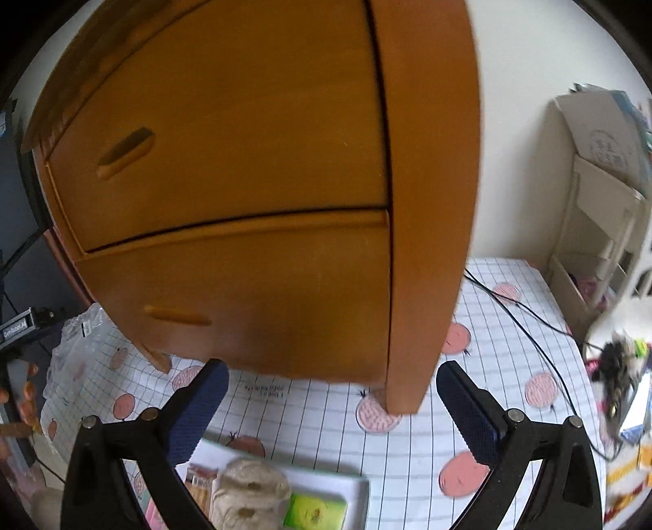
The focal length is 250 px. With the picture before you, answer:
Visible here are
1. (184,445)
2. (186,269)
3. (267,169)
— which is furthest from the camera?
(186,269)

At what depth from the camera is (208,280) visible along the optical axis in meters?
0.190

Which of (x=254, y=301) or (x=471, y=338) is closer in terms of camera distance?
(x=254, y=301)

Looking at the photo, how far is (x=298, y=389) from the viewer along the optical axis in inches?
13.86

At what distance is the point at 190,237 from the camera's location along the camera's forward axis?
163mm

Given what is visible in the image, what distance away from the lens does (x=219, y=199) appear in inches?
5.57

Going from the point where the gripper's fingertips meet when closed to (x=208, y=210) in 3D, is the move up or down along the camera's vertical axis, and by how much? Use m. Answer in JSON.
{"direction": "up", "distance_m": 0.085}

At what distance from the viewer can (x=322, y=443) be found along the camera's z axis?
28.0cm

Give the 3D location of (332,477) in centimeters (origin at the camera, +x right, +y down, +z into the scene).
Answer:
(0.8, 23.3, 23.9)

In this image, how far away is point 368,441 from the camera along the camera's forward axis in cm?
27.1

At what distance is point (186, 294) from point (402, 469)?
0.310 metres

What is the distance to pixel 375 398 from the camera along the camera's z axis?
1.038ft

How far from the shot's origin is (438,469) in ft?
0.721

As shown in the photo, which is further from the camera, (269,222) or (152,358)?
(152,358)

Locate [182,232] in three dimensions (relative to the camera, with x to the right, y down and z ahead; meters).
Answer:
(-0.107, -0.039, 0.162)

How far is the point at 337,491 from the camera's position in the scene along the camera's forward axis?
0.730ft

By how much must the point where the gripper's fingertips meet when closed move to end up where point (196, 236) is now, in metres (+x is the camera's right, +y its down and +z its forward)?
(-0.094, -0.071, 0.032)

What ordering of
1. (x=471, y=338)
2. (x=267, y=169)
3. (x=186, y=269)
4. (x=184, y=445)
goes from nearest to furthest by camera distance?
(x=184, y=445), (x=267, y=169), (x=186, y=269), (x=471, y=338)

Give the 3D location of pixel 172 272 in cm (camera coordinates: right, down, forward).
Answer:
(-13.7, -1.1, 19.4)

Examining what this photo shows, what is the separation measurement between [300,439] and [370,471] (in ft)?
0.340

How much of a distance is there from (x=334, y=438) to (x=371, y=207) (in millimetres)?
285

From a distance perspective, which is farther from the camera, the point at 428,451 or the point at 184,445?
the point at 428,451

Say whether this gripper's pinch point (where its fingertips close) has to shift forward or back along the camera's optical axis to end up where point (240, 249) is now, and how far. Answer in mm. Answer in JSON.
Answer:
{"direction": "forward", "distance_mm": 33}

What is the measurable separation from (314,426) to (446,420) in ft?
0.576

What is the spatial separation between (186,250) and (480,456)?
0.216 meters

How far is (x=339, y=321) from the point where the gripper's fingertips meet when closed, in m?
0.062

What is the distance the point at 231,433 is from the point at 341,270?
31.5cm
